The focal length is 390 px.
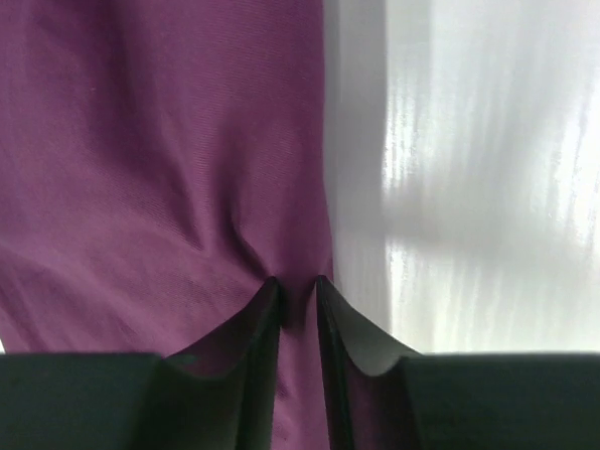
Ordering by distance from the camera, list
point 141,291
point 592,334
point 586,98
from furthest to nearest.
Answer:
point 141,291, point 592,334, point 586,98

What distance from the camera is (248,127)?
137 millimetres

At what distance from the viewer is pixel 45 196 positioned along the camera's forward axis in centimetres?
18.0

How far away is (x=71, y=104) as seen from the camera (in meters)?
0.156

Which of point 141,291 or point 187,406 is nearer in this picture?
point 187,406

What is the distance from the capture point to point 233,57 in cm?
13.0

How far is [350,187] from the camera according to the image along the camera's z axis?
0.157 meters

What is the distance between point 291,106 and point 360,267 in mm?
75

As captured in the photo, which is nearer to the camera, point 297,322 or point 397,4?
point 397,4

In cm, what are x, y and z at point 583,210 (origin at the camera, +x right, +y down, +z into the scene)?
(9.1, -0.5, 12.4)

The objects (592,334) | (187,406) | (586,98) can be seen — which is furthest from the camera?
(592,334)

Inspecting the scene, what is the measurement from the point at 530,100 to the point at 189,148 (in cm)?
11.6

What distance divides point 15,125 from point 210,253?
4.31 inches

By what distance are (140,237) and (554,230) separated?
0.159 meters

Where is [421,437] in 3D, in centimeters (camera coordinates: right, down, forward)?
(0.9, 1.6, 3.0)

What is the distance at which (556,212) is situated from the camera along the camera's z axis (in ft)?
0.419

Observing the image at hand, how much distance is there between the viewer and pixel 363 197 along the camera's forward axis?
15.7cm

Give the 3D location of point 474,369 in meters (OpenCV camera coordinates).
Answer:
(0.015, 0.012, 0.033)

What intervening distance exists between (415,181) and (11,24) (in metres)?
0.172

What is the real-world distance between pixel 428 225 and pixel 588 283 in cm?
5.6

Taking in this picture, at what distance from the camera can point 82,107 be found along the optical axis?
0.509 feet

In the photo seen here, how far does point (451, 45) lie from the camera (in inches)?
4.98

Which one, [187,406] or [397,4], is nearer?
[187,406]
